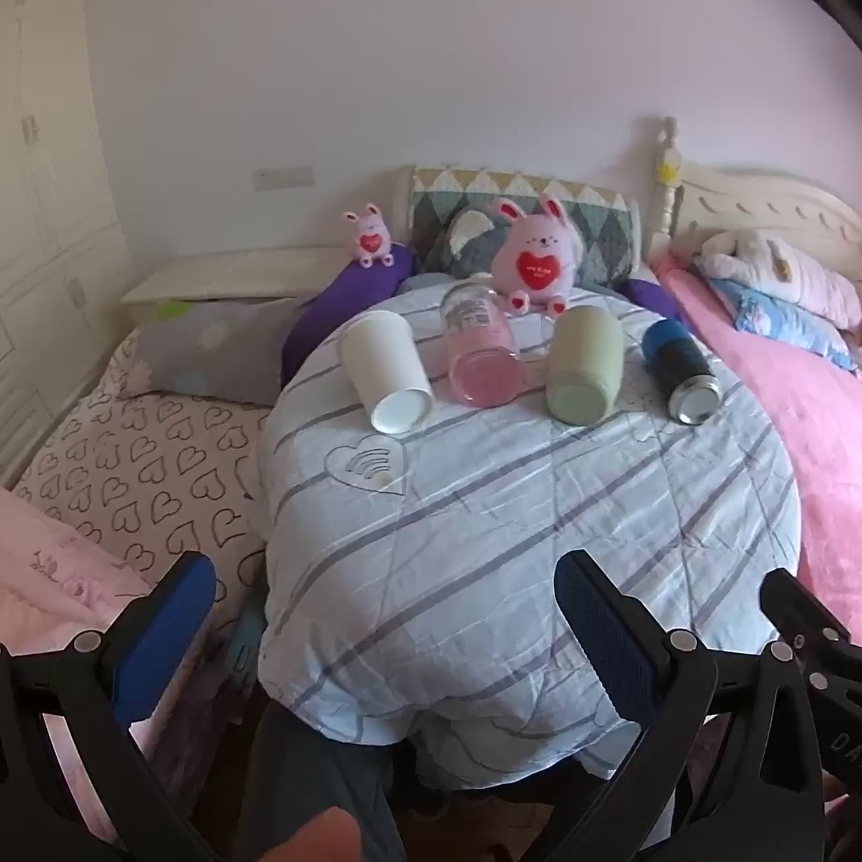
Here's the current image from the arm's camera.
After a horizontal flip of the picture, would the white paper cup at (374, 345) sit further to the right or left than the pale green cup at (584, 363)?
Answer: right
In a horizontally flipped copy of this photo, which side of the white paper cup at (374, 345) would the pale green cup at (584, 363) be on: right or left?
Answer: left
